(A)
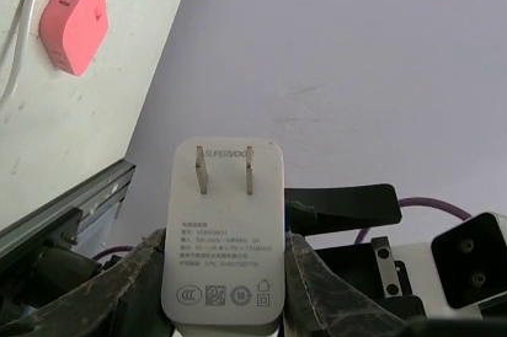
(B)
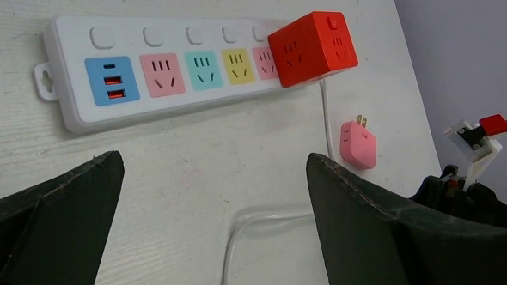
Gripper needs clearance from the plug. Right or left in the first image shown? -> right
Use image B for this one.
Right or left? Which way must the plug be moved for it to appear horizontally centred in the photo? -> left
